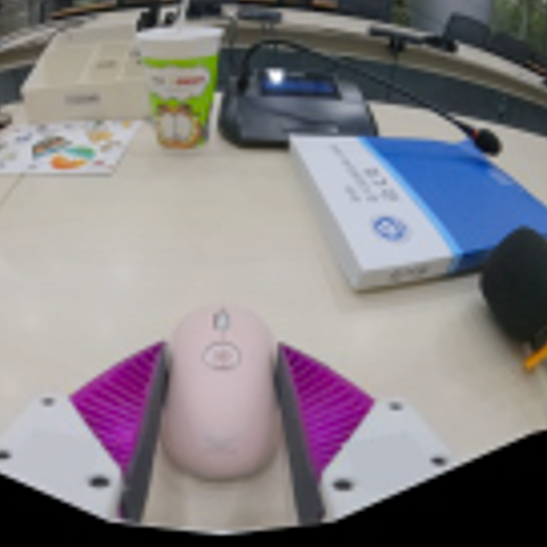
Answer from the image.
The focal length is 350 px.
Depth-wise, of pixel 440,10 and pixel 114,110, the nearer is pixel 114,110.
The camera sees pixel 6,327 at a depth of 7.4 inches.
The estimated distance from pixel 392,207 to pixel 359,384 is 6.1 inches.
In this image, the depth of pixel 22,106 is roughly 17.7 inches.
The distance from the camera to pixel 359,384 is 8.1 inches.
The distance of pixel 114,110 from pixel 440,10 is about 149.1 inches.
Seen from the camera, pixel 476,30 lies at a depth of 85.4 inches.
